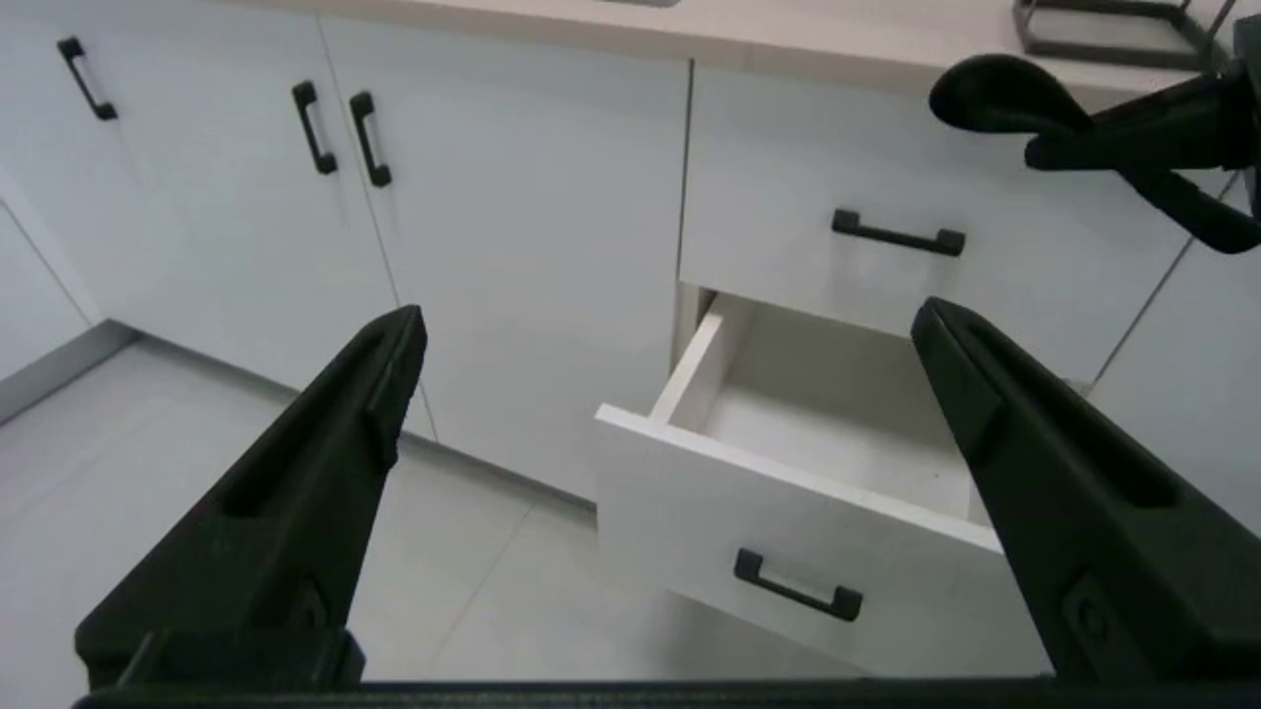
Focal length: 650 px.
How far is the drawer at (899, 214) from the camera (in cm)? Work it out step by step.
Physical size ~ 36.4 cm
Edges: (690, 162), (1158, 279)
Size in the image = sqrt((1158 - 690)**2 + (279 - 162)**2) = 482 px
Depth = focal length * physical size / size in the image = 650 * 36.4 / 482 = 49.1 cm
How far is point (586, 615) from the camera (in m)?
0.907
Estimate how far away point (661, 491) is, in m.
0.522
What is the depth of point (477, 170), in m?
0.647
